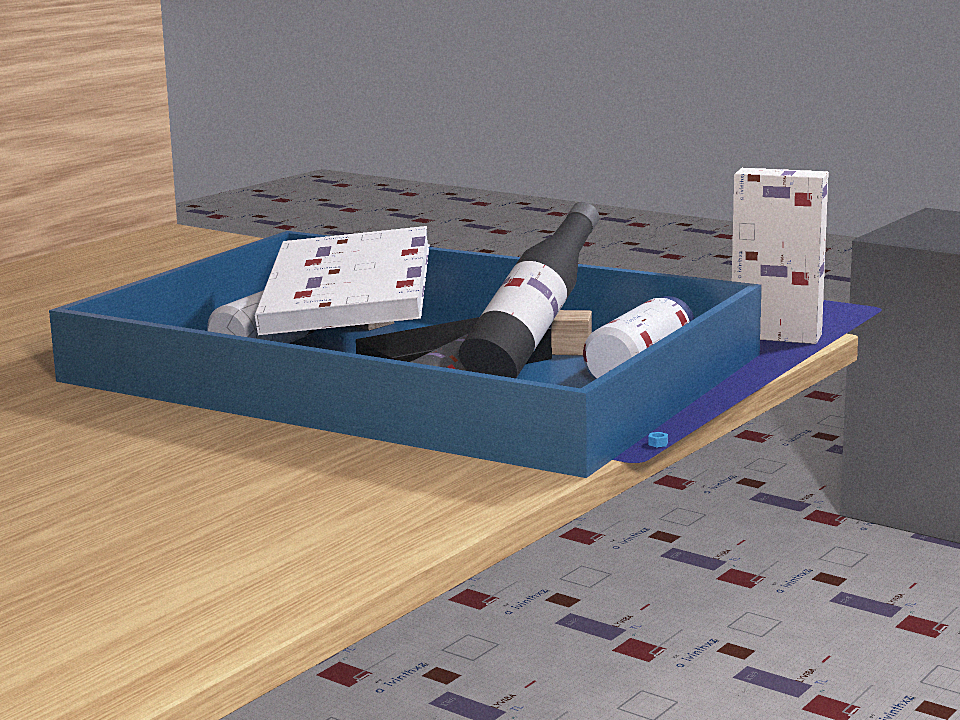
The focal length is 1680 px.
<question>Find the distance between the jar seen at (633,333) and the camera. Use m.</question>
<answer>1.62 metres</answer>
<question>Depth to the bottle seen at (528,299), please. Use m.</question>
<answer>1.58 metres</answer>
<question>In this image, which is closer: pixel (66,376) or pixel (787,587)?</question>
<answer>pixel (66,376)</answer>
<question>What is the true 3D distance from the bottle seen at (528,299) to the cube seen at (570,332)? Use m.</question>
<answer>0.17 metres</answer>
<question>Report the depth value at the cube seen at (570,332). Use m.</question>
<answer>1.74 metres</answer>
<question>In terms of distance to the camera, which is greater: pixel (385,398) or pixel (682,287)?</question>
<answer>pixel (682,287)</answer>
